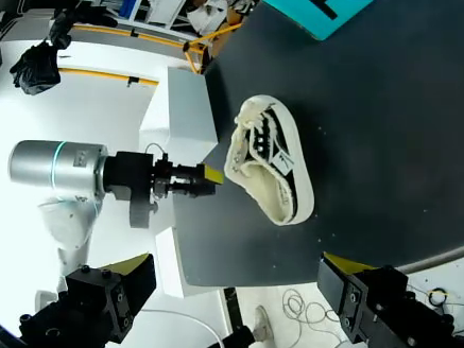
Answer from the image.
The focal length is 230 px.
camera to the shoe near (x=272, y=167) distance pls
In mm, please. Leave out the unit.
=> 336
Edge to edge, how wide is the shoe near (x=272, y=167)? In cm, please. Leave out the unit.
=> 14.0
